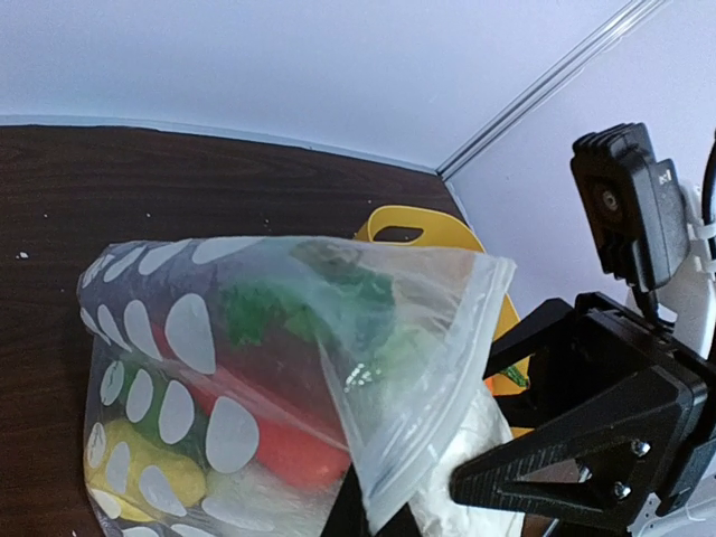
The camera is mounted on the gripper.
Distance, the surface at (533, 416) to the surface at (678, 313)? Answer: Looks like 8.5 cm.
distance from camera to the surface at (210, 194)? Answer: It's roughly 40.5 cm from the lens.
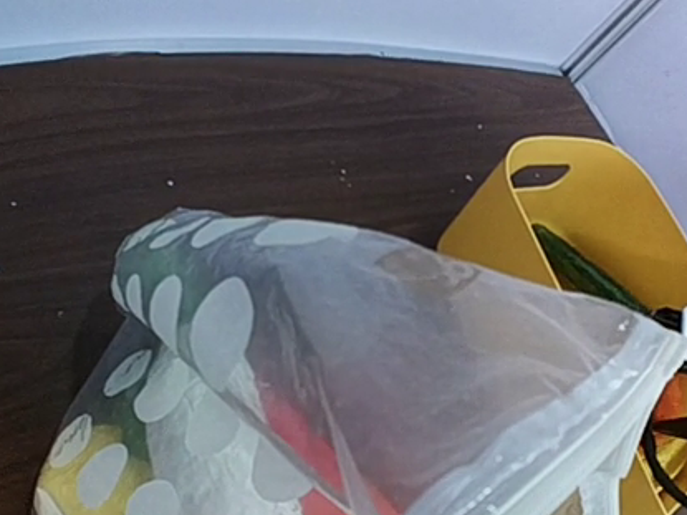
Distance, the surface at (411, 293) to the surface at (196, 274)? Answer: Looks like 8.1 cm.
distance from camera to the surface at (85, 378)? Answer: It's roughly 29.0 cm from the lens.
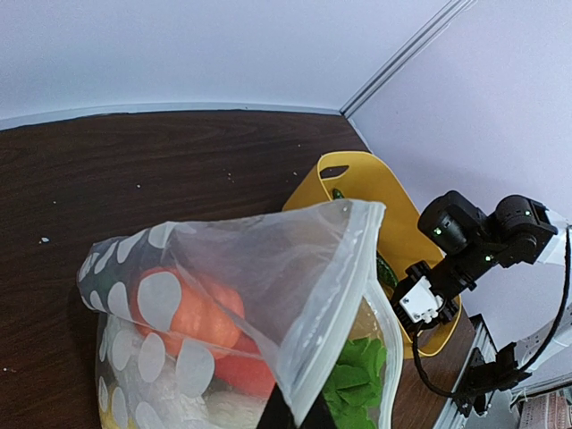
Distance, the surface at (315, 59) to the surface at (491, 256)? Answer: Looks like 50.0 cm.
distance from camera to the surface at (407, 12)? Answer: It's roughly 53.7 cm from the lens.
